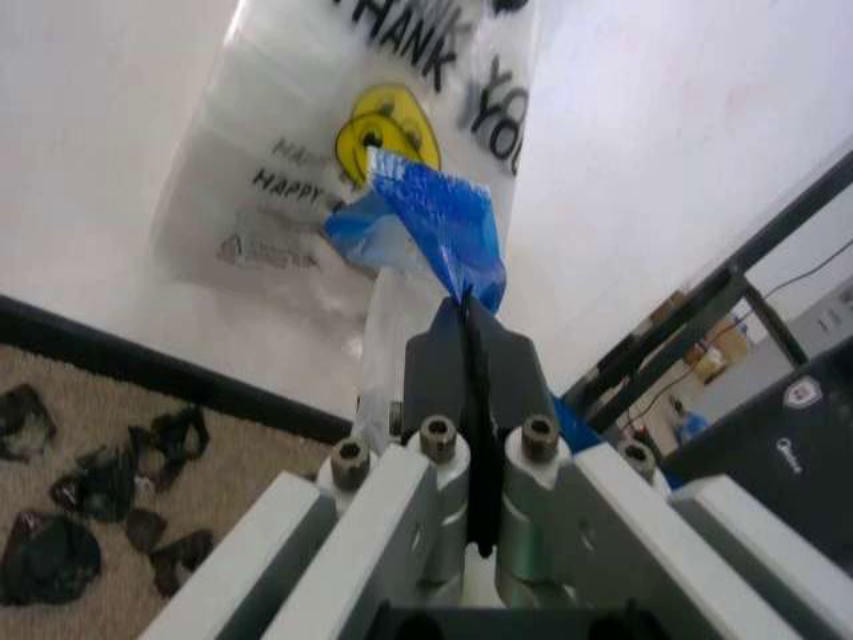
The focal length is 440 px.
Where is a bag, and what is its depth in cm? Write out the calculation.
Pixel: (321, 80)
Endpoints: (192, 125), (516, 167)
Span in pixels = √((516 − 192)² + (167 − 125)²) = 327 px
Physical span ≈ 27.3 cm
Depth = focal length × physical span / span in pixels = 440 × 27.3 / 327 = 36.7 cm
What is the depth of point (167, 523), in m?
0.479
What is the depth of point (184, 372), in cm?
53.3
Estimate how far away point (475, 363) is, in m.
0.113
